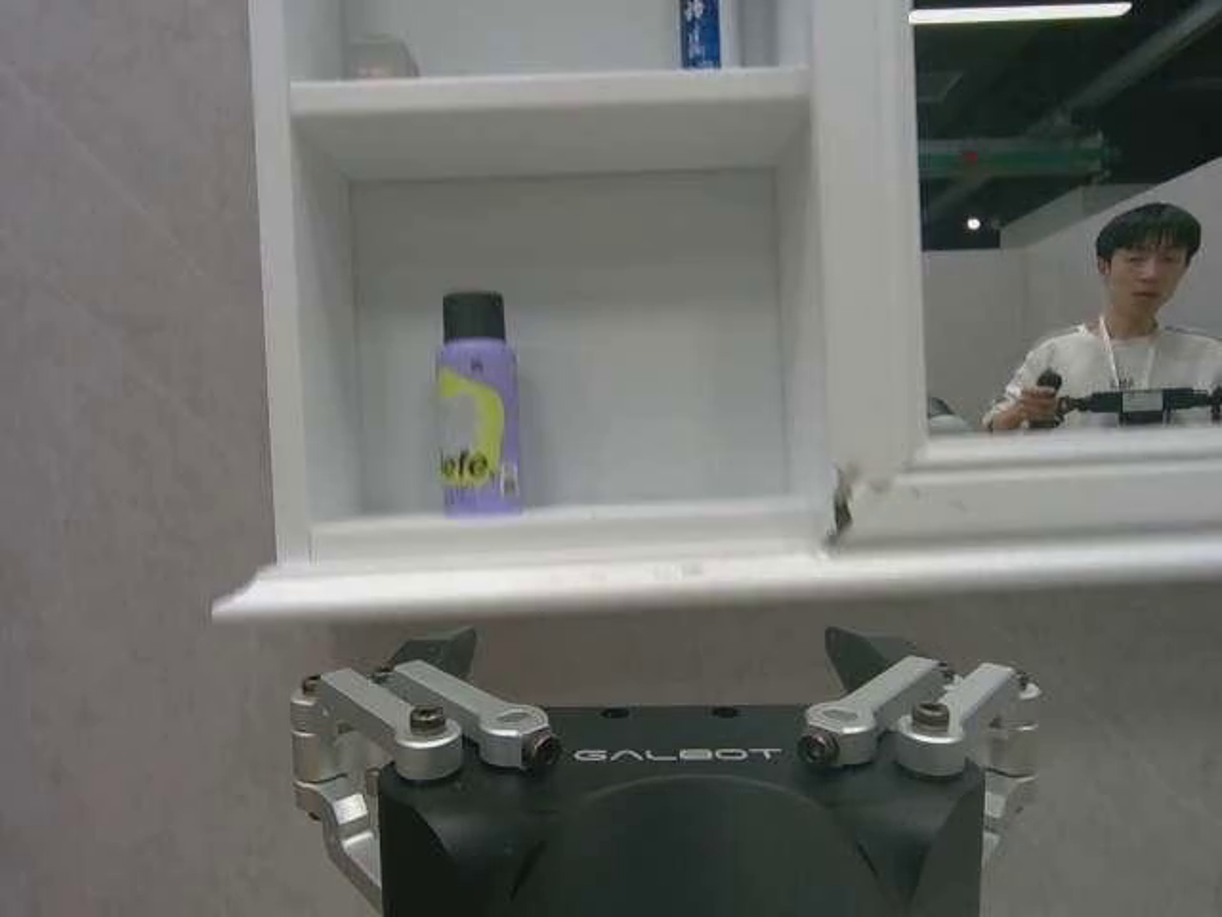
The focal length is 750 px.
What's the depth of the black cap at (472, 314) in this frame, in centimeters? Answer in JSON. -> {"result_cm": 38.9}
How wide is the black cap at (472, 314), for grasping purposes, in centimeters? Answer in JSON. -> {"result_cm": 3.1}
